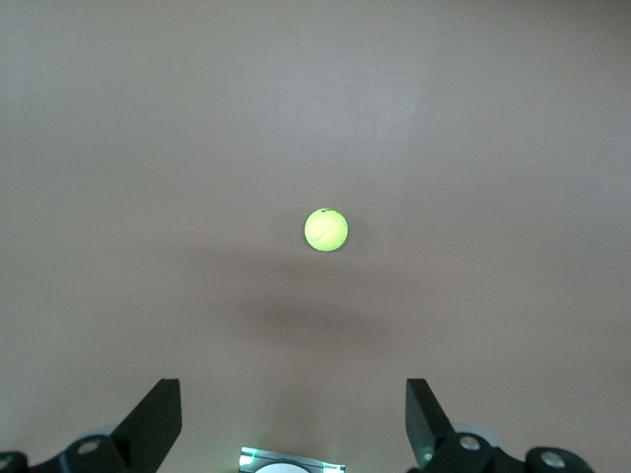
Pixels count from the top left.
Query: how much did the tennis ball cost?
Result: can't tell from the photo
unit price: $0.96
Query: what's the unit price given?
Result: it's $0.96
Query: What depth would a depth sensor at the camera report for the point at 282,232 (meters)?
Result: approximately 0.620 meters
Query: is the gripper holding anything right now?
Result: no, nothing
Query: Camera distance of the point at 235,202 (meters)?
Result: approximately 0.613 meters
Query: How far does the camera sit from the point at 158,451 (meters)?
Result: approximately 0.131 meters
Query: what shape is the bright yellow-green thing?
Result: it's round, like a sphere.
